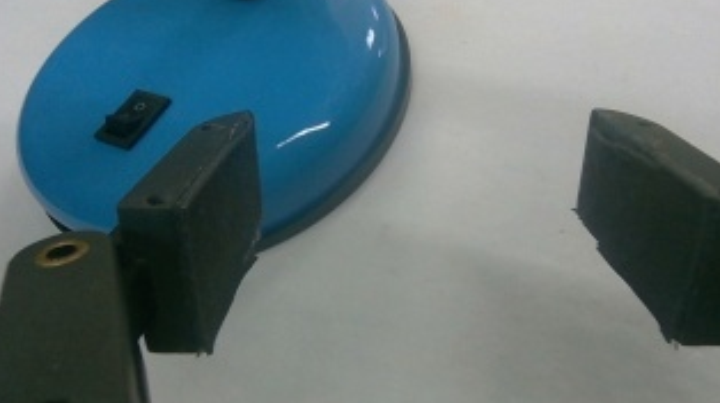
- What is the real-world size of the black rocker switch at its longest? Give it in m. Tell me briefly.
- Probably 0.021 meters.
